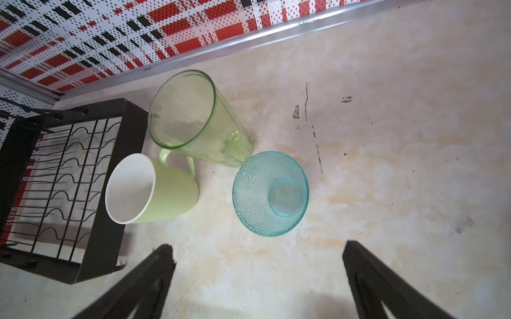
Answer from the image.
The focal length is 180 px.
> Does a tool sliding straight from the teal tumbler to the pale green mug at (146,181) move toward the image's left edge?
yes
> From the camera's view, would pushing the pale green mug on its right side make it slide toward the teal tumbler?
no
